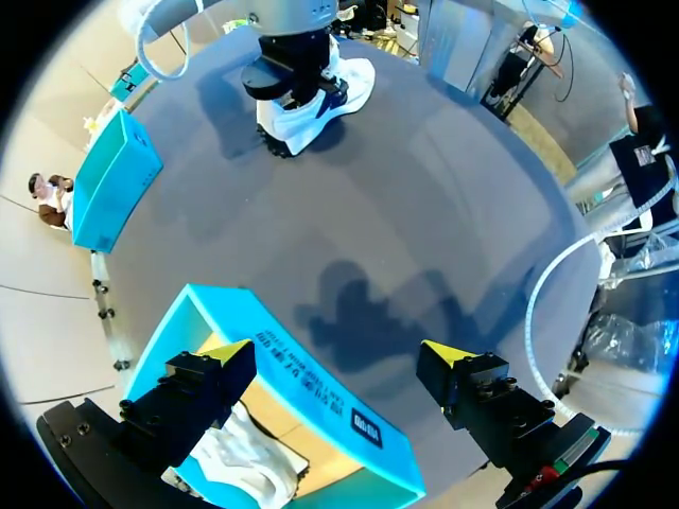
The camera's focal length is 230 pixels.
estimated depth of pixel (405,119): 14.3 in
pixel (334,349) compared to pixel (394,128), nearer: Pixel (334,349)
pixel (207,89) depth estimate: 17.3 in
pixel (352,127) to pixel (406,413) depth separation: 3.2 in
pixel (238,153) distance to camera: 14.9 in
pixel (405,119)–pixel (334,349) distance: 17.0 in
